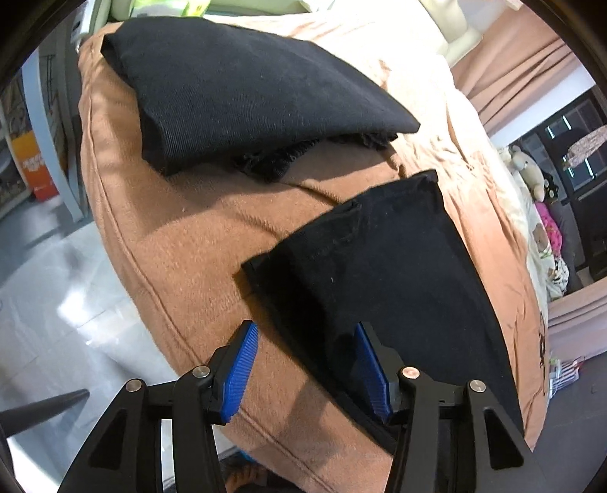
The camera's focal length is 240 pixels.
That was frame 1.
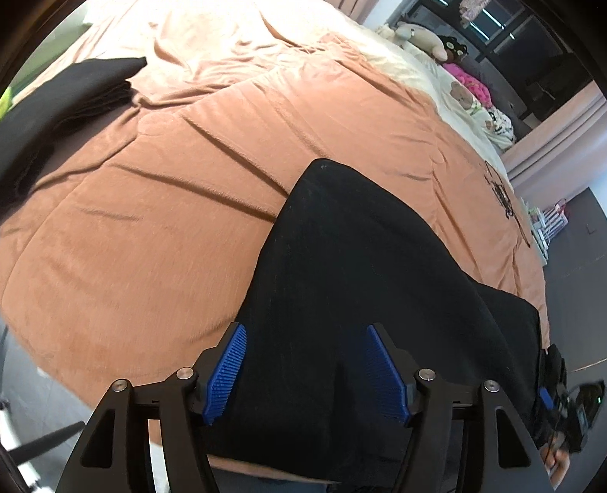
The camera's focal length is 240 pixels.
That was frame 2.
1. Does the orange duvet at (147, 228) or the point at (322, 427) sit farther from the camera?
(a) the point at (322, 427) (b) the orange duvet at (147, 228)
b
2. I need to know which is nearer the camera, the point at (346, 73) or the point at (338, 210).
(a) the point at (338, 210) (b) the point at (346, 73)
a
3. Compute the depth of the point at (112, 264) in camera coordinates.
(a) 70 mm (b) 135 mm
b
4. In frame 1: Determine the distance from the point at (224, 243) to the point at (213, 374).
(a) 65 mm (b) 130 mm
a
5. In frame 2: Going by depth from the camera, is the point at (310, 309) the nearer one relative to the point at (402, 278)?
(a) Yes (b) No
a
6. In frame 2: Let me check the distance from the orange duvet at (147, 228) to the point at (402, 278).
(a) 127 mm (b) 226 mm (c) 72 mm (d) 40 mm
b
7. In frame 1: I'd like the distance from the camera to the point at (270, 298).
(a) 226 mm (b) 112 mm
b
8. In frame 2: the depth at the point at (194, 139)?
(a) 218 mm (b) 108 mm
a
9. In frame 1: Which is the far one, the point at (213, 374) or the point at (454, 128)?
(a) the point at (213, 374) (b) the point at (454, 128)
b
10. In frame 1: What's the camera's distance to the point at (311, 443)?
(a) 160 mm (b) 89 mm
b
